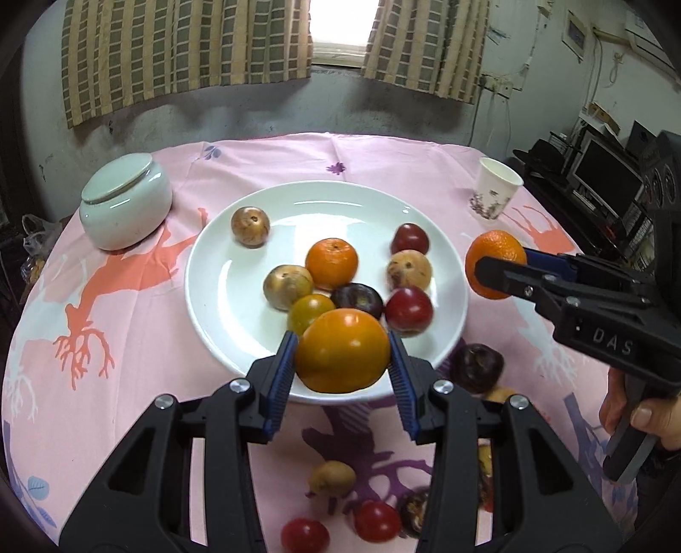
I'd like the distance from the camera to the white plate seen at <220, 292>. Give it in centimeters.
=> ~21.3 cm.
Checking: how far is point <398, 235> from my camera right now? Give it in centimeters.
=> ~24.7 cm.
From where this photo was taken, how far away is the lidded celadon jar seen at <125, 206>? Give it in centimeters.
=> ~21.1 cm.
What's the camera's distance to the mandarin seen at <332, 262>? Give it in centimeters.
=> ~21.2 cm.
